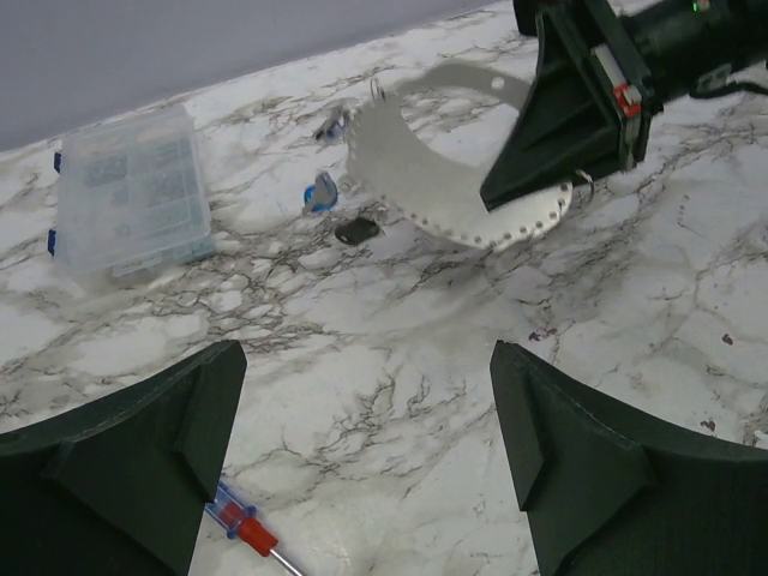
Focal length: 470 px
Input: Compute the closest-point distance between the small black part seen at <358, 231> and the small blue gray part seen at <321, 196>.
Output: About 28 mm.
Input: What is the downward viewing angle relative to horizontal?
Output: About 55 degrees.
